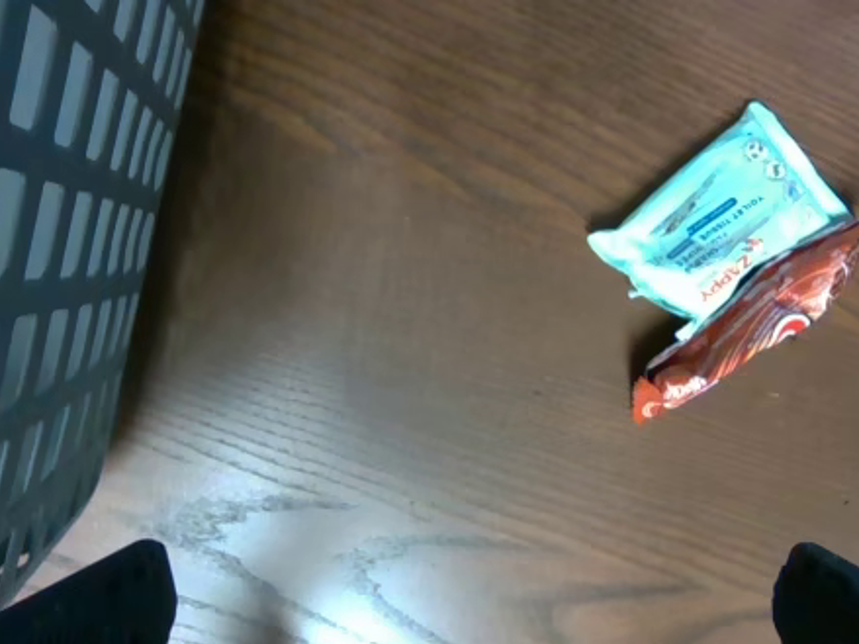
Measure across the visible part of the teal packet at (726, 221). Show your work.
Actual size ~ 12.5 cm
Edge pixels: (638, 295), (806, 156)
Apparent size = sqrt((806 - 638)**2 + (295 - 156)**2) = 218 px
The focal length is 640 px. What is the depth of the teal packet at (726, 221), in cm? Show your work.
Distance from the camera = focal length * actual size / apparent size = 640 * 12.5 / 218 = 36.7 cm
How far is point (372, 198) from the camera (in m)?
0.34
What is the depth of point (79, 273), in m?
0.21
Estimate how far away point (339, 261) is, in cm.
33.8
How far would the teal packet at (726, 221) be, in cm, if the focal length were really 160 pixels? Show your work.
Distance from the camera = focal length * actual size / apparent size = 160 * 12.5 / 218 = 9.2 cm
